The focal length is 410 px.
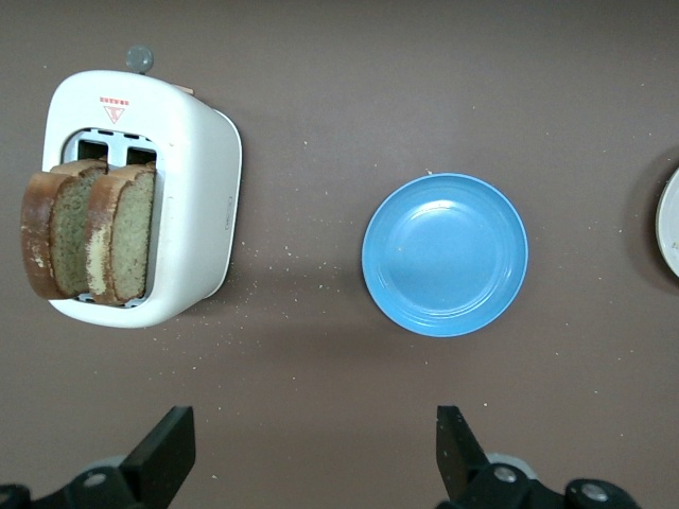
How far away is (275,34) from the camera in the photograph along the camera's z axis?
48.0 cm

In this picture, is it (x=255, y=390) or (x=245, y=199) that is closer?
(x=245, y=199)

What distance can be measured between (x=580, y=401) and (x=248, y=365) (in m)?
0.445

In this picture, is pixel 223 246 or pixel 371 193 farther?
pixel 371 193

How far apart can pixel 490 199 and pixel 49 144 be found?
0.447 meters

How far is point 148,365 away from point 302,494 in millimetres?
275

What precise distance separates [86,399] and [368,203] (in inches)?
17.93

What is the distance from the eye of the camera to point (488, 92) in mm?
490

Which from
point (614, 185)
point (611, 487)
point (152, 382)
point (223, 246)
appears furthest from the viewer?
point (152, 382)

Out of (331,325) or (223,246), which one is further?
(331,325)

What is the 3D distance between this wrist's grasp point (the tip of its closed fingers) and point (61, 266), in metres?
0.251

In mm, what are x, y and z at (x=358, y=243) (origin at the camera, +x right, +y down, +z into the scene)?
(19, -20, 515)

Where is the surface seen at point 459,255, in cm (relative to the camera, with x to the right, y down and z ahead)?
(14.5, -0.5, 50.9)

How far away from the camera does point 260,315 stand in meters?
0.528

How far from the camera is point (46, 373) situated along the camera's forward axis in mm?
539

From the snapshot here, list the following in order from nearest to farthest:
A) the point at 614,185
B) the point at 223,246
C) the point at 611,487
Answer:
the point at 611,487, the point at 223,246, the point at 614,185

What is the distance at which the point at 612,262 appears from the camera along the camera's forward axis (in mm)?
519

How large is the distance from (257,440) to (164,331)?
19.2 cm

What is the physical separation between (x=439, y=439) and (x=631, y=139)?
20.47 inches

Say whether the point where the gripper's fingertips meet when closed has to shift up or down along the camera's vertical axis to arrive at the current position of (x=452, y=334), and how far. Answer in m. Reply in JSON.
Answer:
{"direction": "down", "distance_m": 0.031}

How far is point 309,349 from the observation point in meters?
0.535

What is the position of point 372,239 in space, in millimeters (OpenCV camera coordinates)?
(36, -24, 498)

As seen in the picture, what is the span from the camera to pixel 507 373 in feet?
1.771

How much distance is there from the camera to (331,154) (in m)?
0.500

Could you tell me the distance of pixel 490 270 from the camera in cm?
51.0

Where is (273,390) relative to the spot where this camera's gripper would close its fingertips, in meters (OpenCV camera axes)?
(-0.082, 0.112, 0.379)

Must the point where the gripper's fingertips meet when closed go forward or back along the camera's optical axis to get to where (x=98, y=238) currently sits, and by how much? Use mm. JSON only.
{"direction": "forward", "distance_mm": 117}
